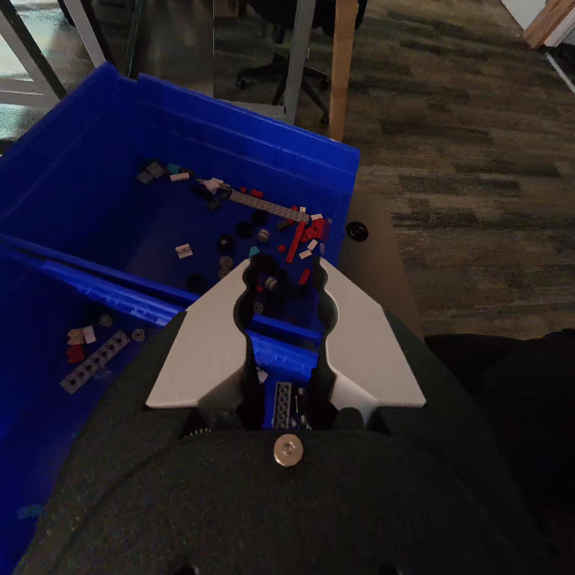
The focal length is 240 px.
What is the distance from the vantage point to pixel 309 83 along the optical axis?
5.764ft

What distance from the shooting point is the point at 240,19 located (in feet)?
6.357

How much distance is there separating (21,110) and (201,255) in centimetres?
174.9

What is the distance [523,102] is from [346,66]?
225.1 cm

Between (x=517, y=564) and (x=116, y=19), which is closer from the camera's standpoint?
(x=517, y=564)

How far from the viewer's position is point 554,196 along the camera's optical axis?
1767 millimetres

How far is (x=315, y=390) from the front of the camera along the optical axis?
0.241 m

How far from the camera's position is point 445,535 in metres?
0.040

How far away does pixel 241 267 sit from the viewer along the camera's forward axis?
122 millimetres

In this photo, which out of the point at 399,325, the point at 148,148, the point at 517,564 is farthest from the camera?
the point at 148,148

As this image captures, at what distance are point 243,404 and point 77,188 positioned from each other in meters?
0.274

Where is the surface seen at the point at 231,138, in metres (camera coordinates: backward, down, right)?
(-0.280, -0.172, -0.064)

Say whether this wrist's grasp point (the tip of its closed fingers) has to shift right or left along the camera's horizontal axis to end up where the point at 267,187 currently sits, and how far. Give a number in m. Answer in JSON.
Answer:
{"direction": "left", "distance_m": 0.027}

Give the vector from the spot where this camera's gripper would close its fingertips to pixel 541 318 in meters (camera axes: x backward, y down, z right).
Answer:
(-1.196, 0.188, 1.418)

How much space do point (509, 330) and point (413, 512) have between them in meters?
1.713

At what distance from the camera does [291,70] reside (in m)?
0.962

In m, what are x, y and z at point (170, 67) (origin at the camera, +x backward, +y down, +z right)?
(-1.130, -1.031, -0.549)

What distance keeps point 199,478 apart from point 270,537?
0.016m

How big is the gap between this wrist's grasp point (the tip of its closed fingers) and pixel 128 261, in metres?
0.221

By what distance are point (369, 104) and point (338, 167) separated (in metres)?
2.038

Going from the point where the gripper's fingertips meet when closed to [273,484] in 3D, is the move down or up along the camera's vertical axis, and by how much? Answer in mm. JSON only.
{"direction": "down", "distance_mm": 53}

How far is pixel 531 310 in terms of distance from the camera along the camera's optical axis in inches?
53.40

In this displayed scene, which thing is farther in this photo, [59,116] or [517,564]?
[59,116]

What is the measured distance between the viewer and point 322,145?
0.863ft

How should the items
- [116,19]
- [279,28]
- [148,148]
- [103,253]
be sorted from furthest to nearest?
[116,19], [279,28], [148,148], [103,253]

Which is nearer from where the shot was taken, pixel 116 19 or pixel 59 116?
pixel 59 116

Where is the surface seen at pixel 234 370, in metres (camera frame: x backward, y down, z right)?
(-0.071, 0.024, -0.015)
